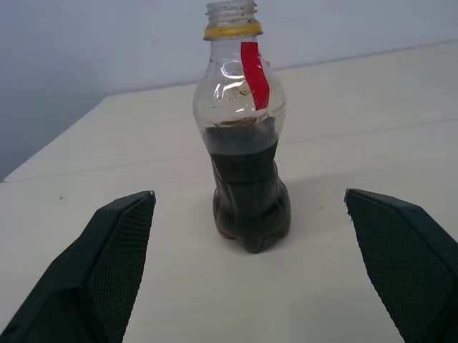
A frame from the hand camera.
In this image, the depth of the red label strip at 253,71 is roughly 15.6 cm.
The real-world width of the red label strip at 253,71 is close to 1.1 cm.
